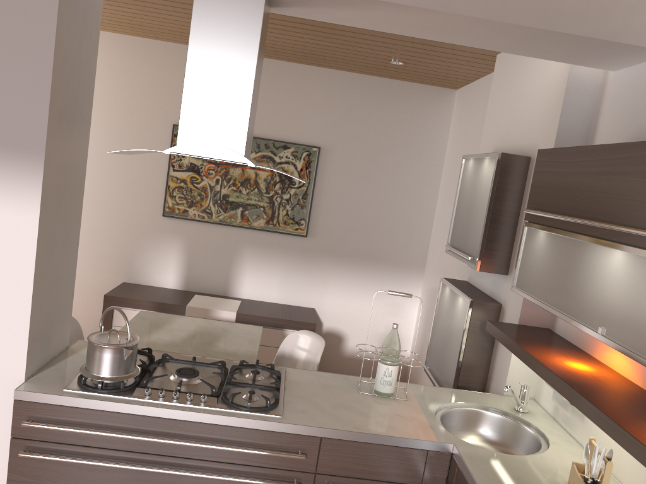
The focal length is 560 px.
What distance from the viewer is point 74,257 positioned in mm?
2356

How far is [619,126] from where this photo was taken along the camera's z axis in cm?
229

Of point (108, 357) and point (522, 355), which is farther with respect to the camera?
point (522, 355)

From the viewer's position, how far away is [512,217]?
2.78m

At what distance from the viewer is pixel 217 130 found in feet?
6.66

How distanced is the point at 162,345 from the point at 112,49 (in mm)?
2875

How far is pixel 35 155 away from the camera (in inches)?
76.3

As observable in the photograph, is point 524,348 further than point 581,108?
No

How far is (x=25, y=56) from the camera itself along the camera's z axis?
1895mm

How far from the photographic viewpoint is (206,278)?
4988mm

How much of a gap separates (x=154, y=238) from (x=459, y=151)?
8.90 feet

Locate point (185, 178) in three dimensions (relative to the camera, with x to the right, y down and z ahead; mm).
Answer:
(-1189, -555, 4849)

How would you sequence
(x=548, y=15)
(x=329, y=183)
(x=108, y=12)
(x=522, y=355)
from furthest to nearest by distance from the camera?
(x=329, y=183) → (x=108, y=12) → (x=522, y=355) → (x=548, y=15)

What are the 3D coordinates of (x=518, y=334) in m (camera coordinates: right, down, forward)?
(0.84, 0.40, 2.41)

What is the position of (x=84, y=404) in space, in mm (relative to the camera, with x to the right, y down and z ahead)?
(-844, 576, 1982)

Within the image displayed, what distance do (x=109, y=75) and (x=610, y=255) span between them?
4292 mm

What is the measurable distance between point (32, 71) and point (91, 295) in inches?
134

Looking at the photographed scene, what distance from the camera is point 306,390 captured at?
236 centimetres

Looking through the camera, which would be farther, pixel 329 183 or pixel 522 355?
pixel 329 183

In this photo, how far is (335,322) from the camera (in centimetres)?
509

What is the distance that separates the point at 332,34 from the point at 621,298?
104 inches

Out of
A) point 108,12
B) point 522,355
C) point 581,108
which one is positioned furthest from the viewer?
point 108,12

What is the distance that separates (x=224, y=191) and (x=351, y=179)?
1115 mm
